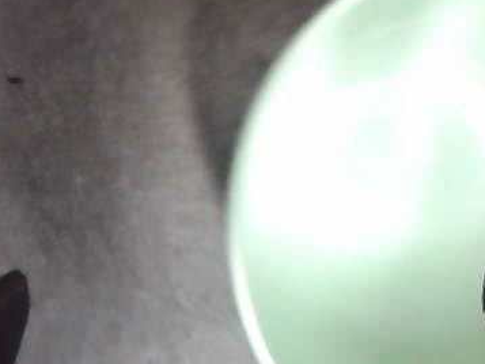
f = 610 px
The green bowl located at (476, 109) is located twelve centimetres from the end effector's fingertips.
